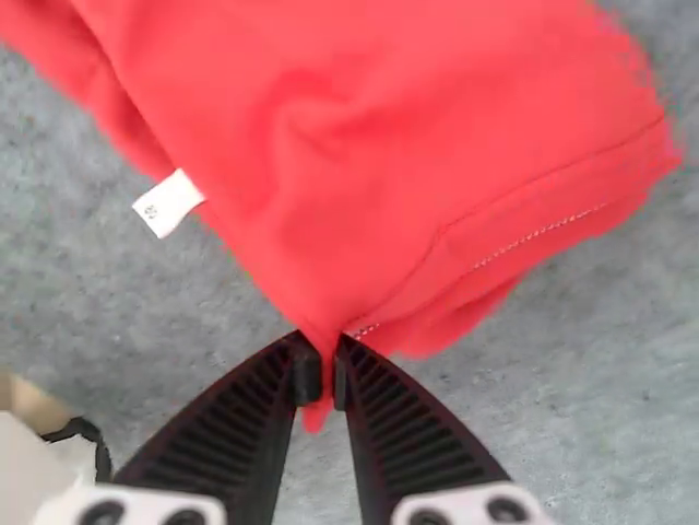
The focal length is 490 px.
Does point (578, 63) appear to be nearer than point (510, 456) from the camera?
Yes

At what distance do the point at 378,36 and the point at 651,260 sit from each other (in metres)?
0.144

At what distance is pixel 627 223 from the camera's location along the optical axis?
0.198 meters

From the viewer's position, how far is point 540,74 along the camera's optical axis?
0.159 m

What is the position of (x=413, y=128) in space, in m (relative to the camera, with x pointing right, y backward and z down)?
(0.017, -0.160, -0.044)

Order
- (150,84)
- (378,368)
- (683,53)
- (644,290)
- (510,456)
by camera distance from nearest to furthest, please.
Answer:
(378,368)
(150,84)
(683,53)
(644,290)
(510,456)

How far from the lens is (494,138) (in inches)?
6.41

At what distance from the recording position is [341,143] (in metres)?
0.157

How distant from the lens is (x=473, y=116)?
0.527 feet

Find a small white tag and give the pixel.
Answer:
(168, 205)

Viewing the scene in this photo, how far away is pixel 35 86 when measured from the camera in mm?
166

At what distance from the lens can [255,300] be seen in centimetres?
20.2

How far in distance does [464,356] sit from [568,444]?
7.6 cm

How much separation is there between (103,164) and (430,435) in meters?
0.151

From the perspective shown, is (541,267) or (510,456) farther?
(510,456)

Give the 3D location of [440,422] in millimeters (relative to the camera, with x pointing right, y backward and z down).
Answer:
(16, -97, 31)

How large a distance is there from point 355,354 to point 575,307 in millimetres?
126

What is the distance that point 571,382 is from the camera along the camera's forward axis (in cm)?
22.7
